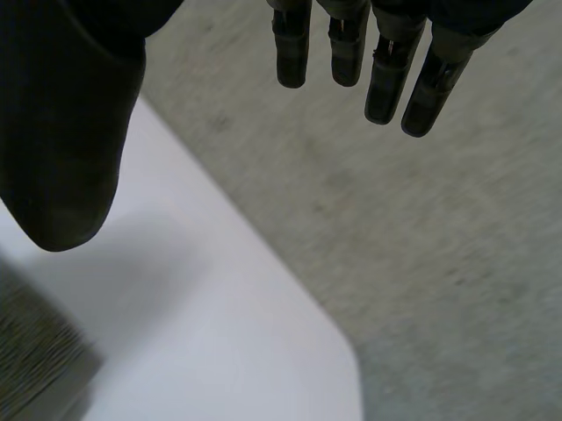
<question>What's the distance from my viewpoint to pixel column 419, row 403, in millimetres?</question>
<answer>617</answer>
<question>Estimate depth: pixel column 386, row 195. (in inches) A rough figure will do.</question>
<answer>21</answer>
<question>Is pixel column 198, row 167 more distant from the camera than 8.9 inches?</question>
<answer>Yes.</answer>
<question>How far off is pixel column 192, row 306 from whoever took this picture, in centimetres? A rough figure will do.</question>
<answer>39</answer>
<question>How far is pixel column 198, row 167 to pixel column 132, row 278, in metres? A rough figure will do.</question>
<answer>0.24</answer>
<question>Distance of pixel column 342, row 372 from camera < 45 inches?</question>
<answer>Yes.</answer>
